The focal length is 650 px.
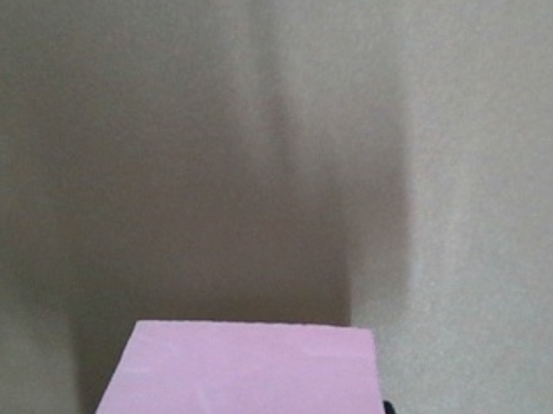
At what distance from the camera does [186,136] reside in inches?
6.61

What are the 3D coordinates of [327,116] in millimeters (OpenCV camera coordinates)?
(13, -23, 167)

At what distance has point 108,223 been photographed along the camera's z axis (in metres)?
0.17

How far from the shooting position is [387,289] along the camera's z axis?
0.18 metres

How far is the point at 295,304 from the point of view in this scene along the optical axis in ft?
0.58

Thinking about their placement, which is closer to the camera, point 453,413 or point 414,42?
point 414,42

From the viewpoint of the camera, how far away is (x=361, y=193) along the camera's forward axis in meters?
0.17

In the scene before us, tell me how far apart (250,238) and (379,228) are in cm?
3.5

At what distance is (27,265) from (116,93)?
0.171 feet

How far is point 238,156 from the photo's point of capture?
16.9 centimetres

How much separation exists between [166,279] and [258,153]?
0.04 metres

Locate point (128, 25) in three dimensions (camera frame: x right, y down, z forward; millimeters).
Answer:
(-37, -45, 162)

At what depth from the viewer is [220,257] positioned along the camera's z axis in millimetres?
174

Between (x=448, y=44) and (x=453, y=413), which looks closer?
(x=448, y=44)

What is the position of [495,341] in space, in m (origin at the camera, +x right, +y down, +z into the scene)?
(0.061, 0.038, 0.181)

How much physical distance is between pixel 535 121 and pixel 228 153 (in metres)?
0.08

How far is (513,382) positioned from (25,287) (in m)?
0.14

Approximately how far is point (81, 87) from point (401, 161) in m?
0.08

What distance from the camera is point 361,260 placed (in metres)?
0.17

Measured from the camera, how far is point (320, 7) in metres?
0.16
